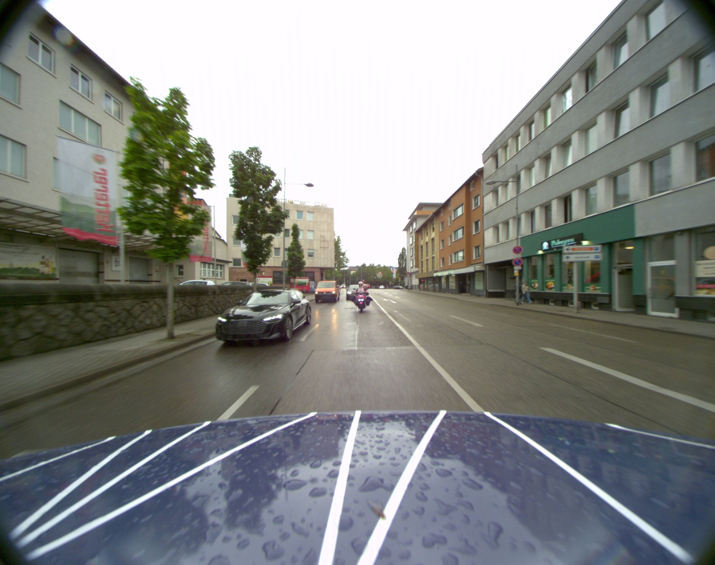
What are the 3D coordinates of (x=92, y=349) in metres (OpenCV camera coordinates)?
(-6.91, 1.68, 6.51)

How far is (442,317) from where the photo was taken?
1178cm

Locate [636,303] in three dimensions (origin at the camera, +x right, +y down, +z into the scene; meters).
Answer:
(12.72, 0.82, 11.49)

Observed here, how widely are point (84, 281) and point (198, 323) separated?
1579 cm

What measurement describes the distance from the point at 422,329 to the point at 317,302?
1491cm

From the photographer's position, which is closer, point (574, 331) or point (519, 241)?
point (574, 331)

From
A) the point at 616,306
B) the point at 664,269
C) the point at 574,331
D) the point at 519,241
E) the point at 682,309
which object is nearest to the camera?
the point at 574,331

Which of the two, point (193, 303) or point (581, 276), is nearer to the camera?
point (193, 303)

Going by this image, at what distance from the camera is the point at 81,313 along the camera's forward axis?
6.48 meters

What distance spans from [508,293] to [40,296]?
96.5ft

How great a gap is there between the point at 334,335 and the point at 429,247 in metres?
40.0

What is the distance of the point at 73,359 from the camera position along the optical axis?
567 cm

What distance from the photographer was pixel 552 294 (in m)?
16.6

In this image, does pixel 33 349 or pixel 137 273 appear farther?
pixel 137 273

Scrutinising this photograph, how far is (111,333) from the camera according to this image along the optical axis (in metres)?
7.22

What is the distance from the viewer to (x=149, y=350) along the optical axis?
6.36m

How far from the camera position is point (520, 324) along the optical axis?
9.90 metres

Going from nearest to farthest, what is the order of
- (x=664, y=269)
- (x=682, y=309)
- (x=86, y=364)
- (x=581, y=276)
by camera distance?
(x=86, y=364) < (x=682, y=309) < (x=664, y=269) < (x=581, y=276)

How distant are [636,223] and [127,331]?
66.9ft

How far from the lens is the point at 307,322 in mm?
9580

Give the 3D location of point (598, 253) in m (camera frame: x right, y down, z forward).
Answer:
(11.90, -1.55, 12.48)

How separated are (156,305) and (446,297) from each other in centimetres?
2755

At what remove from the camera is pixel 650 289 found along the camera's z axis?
439 inches
